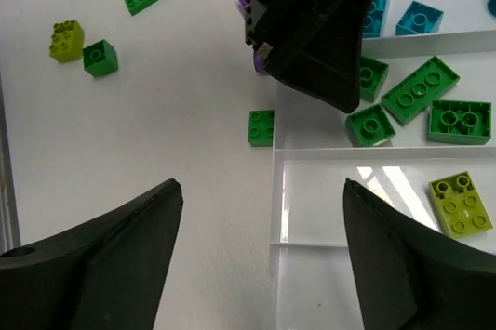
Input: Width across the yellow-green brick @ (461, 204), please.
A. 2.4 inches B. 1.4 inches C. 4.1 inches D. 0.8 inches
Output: B
